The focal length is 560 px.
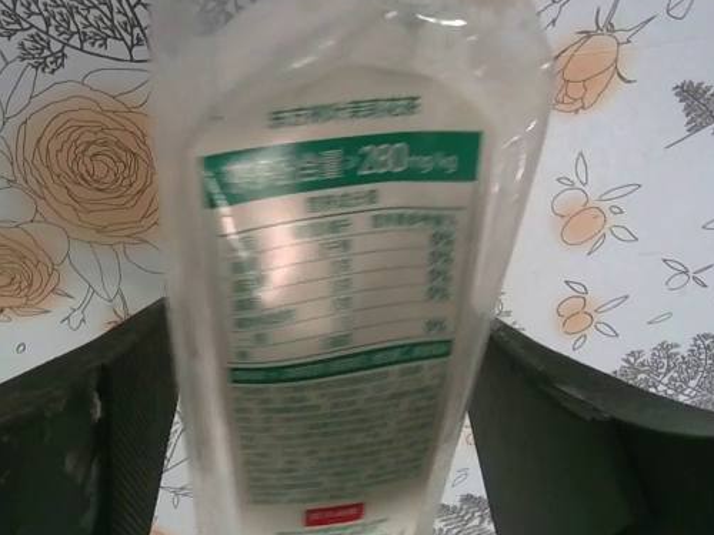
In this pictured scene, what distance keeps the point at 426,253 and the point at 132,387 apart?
5.5cm

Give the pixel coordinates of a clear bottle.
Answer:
(340, 254)

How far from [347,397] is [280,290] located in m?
0.02

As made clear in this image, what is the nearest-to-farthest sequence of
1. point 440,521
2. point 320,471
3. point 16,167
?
point 320,471 < point 16,167 < point 440,521

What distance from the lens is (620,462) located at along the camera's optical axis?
0.07 metres

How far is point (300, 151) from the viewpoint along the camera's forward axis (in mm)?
67

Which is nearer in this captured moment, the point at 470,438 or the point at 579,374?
the point at 579,374

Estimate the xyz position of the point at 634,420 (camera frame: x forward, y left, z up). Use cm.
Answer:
(7.0, -3.3, -1.8)

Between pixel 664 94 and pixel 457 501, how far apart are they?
6.71 inches

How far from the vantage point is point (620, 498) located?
0.227ft

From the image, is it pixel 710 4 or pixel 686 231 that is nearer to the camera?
pixel 710 4

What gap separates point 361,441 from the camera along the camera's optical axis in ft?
0.30

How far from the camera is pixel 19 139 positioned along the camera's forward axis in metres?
0.12

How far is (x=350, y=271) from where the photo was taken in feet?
0.25

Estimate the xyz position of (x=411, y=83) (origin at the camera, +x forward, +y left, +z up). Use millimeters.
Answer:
(67, -7, 22)

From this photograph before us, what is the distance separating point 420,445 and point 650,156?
103 mm

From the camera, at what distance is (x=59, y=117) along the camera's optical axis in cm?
12.0

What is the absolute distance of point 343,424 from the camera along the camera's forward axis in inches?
3.50
